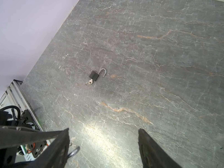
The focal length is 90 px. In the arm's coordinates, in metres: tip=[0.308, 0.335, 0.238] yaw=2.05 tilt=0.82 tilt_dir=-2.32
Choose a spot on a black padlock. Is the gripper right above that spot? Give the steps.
Black padlock: pixel (94, 75)
Going straight down, the gripper lands at: (127, 118)
Error right in the image ≈ -0.112 m
Error up in the image ≈ 0.145 m
Image right, in the arm's axes = (cos(yaw), sin(yaw)) = (cos(2.05), sin(2.05)) = (-0.461, 0.887)
Image up, in the arm's axes = (-sin(yaw), cos(yaw)) = (-0.887, -0.461)
Move = error right × image right + error up × image up = -0.112 × (-0.461, 0.887) + 0.145 × (-0.887, -0.461) = (-0.077, -0.166) m
Target = tip + move = (0.308, 0.335) + (-0.077, -0.166) = (0.231, 0.169) m
Distance to move = √((-0.077)² + (-0.166)²) = 0.183 m
Lined up (within 0.02 m)? 0.183 ≥ 0.02, so no
